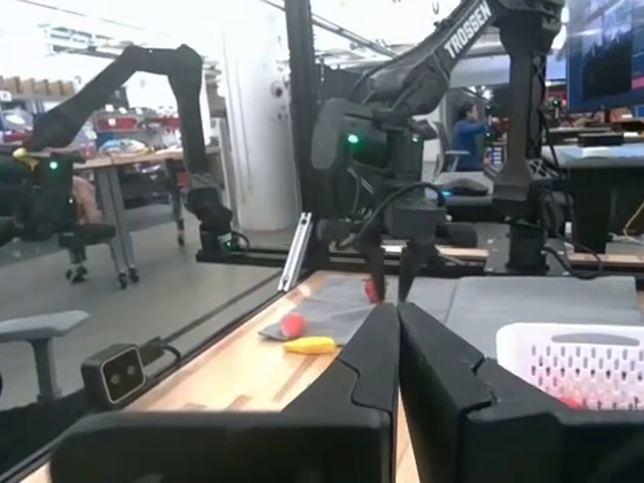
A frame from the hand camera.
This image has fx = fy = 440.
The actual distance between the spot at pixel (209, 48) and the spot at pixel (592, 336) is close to 12.9 ft.
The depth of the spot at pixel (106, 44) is 13.7 ft.
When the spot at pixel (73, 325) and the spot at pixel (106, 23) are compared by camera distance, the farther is the spot at pixel (106, 23).
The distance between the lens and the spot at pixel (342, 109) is 1.5 ft.
